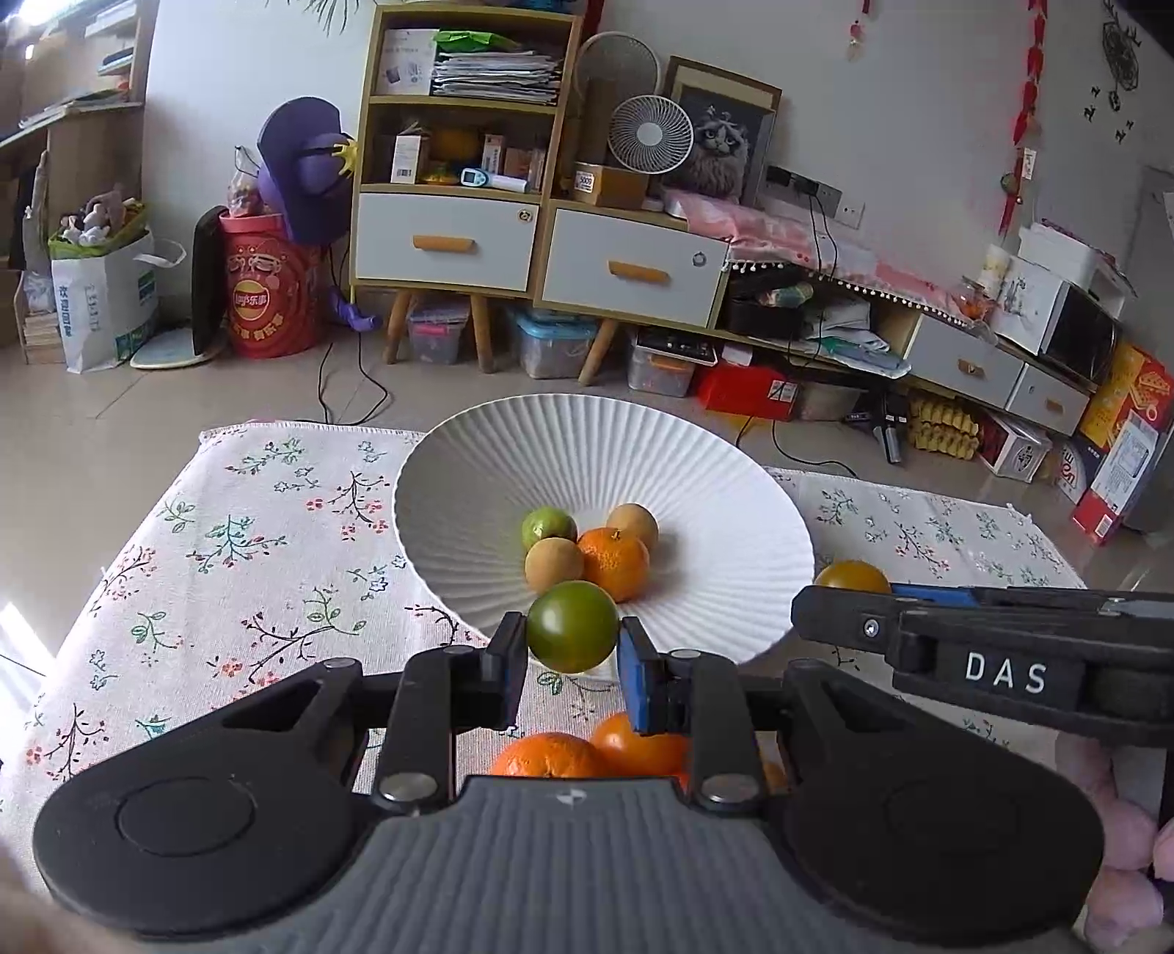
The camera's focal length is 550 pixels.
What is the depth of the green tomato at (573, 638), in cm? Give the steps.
Physical span ≈ 2.7 cm
Edges: (573, 580), (573, 674)
Span in the image = 674 − 580 = 94 px
Distance from the camera = focal length × physical span ÷ span in the image = 550 × 2.7 ÷ 94 = 15.8 cm
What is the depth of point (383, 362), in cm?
112.7
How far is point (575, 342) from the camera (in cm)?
115.3
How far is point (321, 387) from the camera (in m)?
1.021
